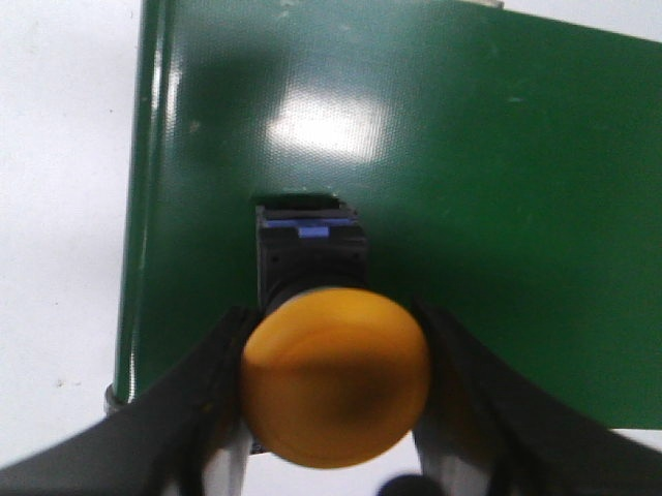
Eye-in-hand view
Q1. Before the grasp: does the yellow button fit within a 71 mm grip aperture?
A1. Yes

